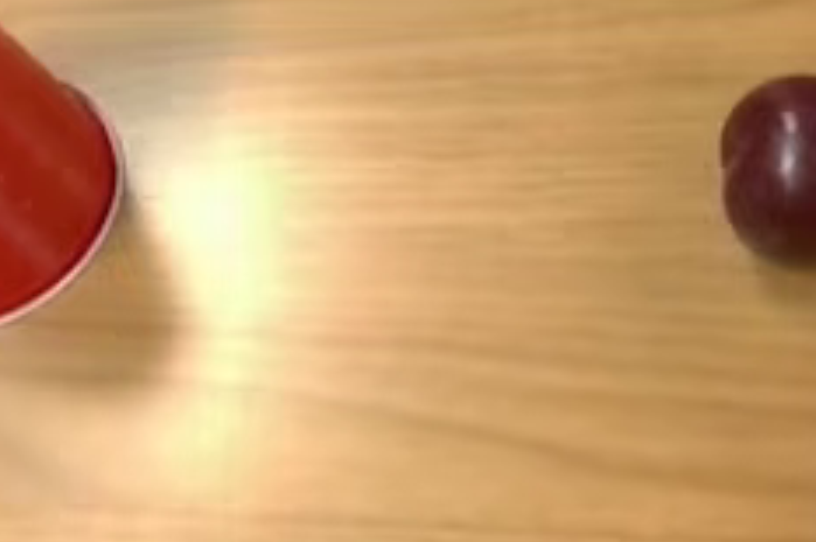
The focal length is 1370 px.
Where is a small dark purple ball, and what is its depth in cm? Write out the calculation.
Location: (814, 166)
Endpoints: (810, 75), (810, 267)
Apparent size = 267 − 75 = 192 px
True size ≈ 5.3 cm
Depth = focal length × true size ÷ apparent size = 1370 × 5.3 ÷ 192 = 37.8 cm
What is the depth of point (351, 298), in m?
0.411
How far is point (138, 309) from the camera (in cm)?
42.0
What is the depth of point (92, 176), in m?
0.428
